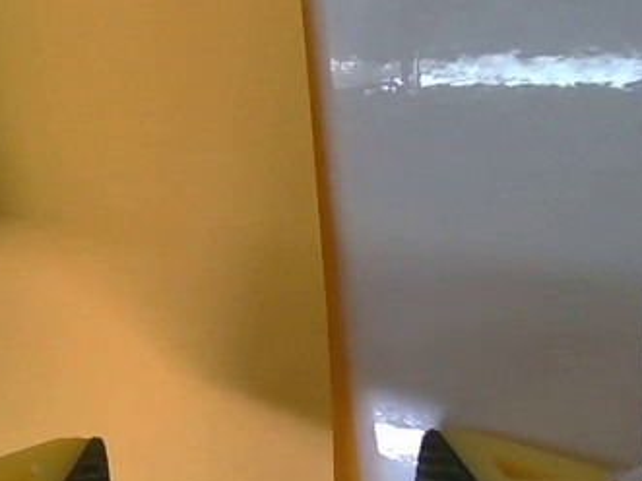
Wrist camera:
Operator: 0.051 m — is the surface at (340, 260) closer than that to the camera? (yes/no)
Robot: No
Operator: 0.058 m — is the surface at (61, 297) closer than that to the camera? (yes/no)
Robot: No
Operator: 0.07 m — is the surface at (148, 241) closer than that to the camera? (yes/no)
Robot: No
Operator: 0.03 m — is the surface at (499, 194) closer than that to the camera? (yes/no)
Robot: No
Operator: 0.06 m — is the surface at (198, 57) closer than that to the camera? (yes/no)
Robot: No
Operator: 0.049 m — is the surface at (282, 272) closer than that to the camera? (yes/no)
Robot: No
